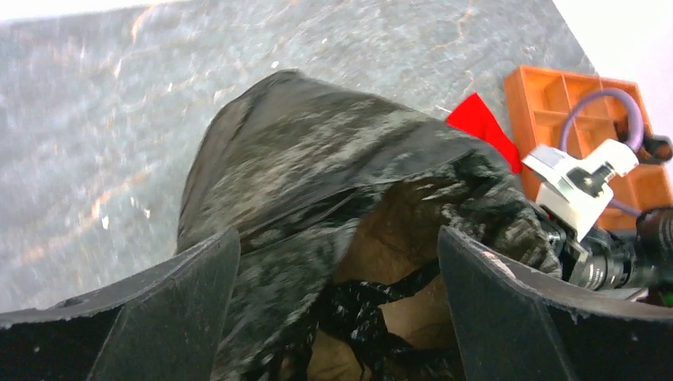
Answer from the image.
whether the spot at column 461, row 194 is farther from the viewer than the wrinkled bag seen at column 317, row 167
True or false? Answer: true
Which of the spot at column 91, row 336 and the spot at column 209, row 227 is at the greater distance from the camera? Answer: spot at column 209, row 227
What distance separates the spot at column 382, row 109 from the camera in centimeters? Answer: 21
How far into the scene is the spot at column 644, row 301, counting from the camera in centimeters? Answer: 32
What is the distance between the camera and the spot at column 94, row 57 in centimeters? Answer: 47
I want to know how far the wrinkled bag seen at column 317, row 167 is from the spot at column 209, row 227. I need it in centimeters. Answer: 6
